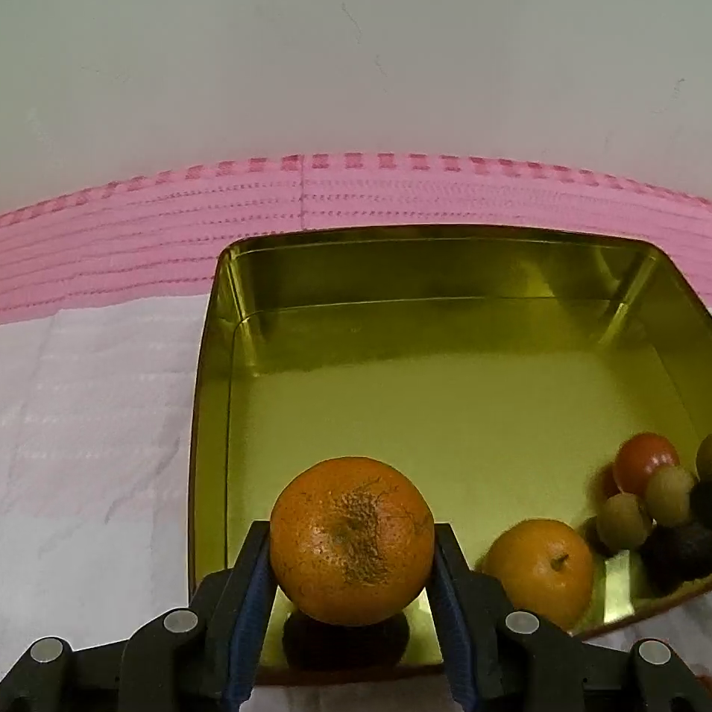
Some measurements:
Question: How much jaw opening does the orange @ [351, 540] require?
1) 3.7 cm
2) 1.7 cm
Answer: 1

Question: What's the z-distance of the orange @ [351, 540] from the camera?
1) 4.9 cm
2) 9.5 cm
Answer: 2

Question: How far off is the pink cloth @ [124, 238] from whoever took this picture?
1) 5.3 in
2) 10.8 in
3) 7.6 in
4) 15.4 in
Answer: 2

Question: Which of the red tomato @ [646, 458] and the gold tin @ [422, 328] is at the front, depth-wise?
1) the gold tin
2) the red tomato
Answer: 2

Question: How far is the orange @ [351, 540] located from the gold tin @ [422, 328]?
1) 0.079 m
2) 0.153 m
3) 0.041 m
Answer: 2

